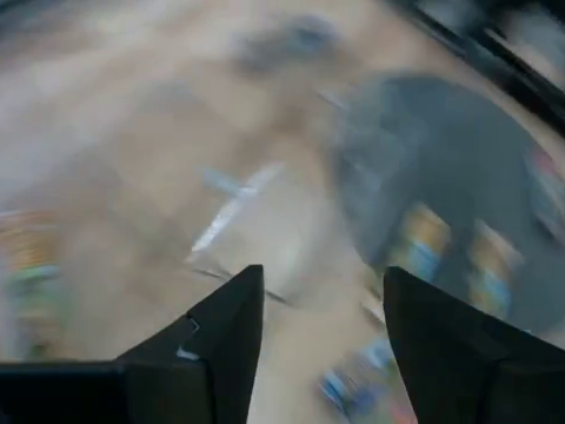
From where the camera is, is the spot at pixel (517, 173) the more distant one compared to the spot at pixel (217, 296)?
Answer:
Yes.
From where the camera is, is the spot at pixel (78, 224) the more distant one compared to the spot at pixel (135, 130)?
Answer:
No.
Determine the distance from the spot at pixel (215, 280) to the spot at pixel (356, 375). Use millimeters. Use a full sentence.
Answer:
A straight line from the spot at pixel (215, 280) to the spot at pixel (356, 375) would be 141 mm long.
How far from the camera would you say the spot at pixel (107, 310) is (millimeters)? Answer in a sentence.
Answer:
The camera's distance to the spot at pixel (107, 310) comes out to 284 mm.
